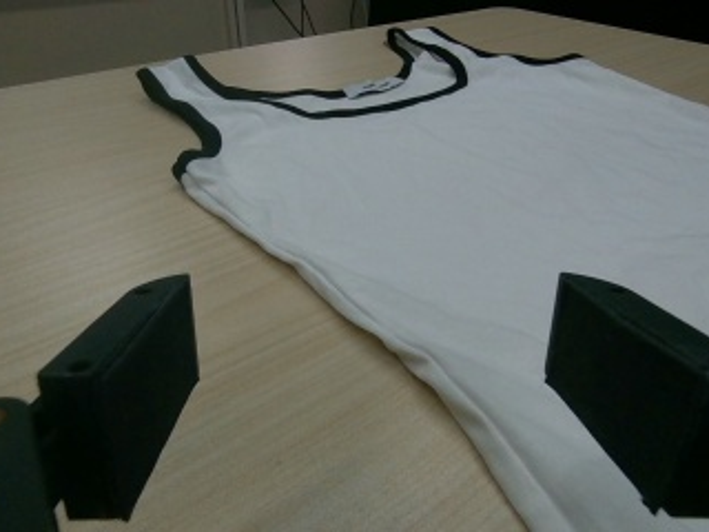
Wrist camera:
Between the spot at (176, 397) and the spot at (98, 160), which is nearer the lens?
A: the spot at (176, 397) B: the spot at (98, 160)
A
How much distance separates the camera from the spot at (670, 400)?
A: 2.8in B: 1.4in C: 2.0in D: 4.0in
A
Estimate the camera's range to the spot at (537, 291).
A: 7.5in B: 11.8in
A
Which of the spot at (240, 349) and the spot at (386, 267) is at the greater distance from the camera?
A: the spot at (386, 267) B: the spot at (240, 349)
A
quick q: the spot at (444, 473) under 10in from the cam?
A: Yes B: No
A
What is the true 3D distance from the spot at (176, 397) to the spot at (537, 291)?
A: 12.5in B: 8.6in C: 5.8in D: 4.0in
C
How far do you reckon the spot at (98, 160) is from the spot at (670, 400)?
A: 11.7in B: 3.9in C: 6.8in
A
